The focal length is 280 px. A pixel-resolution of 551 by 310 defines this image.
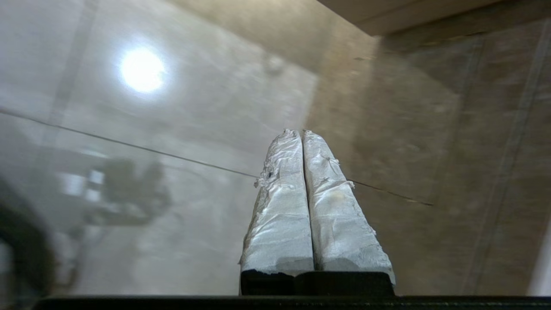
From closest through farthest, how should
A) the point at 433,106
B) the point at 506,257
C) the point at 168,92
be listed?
the point at 506,257 → the point at 433,106 → the point at 168,92

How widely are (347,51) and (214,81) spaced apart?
36.3cm

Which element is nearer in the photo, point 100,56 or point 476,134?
point 476,134

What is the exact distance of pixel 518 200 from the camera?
1.148 ft

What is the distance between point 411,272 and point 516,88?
1.028 ft

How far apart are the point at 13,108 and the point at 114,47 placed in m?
0.222

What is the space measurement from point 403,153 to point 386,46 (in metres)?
0.267

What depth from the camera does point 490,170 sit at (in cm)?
38.6

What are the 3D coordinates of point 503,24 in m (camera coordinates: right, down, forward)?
(0.349, -0.199, 0.417)

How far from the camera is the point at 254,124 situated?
0.767 m

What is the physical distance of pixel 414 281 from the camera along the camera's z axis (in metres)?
0.437

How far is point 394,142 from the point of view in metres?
0.539

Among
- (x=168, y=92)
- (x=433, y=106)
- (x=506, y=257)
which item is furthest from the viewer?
(x=168, y=92)

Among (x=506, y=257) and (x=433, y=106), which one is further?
(x=433, y=106)

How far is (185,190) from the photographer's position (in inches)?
27.98

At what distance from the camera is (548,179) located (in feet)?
1.087

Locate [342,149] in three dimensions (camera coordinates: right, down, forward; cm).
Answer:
(16.0, -1.5, 66.6)

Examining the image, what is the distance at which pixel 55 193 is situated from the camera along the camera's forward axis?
584mm

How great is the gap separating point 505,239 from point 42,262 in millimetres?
817

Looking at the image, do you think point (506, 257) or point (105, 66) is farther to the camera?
point (105, 66)

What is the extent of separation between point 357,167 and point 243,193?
33.4cm

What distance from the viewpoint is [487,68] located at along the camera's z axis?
1.386 ft

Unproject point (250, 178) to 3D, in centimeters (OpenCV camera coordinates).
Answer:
(-7.1, 6.3, 79.1)
